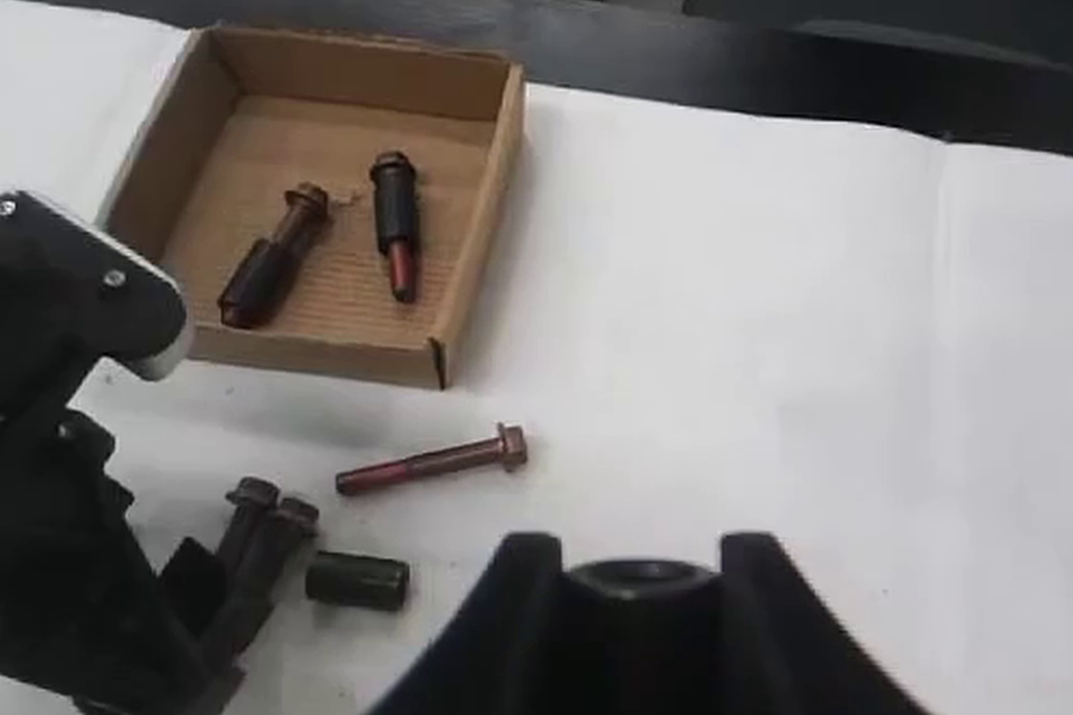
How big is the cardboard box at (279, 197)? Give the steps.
Real size ≈ 15.7 cm
Edges: (120, 178), (494, 224)
Size in the image = sqrt((494 - 120)^2 + (224 - 178)^2) = 377 px
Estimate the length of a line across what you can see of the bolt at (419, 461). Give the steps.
Real size ≈ 7.3 cm
Edges: (341, 473), (525, 445)
Size in the image = sqrt((525 - 341)^2 + (473 - 445)^2) = 186 px
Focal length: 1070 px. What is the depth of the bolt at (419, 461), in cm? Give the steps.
Depth = focal length * real size / size in the image = 1070 * 7.3 / 186 = 42.0 cm
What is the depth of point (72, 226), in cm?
28.4
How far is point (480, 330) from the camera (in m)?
0.461
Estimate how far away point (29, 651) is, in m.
0.279
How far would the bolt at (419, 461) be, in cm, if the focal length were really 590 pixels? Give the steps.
Depth = focal length * real size / size in the image = 590 * 7.3 / 186 = 23.2 cm
